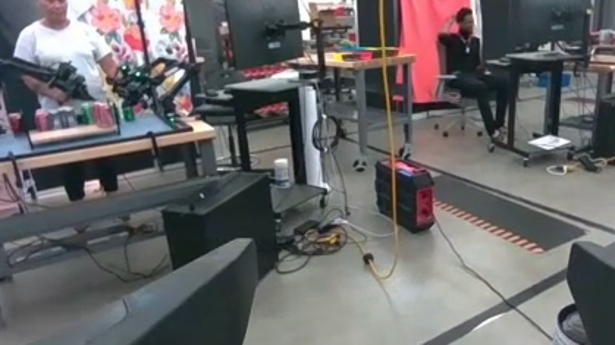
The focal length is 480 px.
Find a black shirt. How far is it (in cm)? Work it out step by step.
Location: (463, 47)
Edges: (460, 34), (460, 71)
Span in pixels = 71 - 34 = 37 px
Physical span ≈ 38.4 cm
Distance = focal length · physical span / span in pixels = 480 · 38.4 / 37 = 498.2 cm
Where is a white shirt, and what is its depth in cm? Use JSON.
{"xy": [75, 46], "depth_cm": 258.1}
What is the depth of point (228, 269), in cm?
9.0
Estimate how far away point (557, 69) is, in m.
4.225
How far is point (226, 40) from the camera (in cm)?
290.0
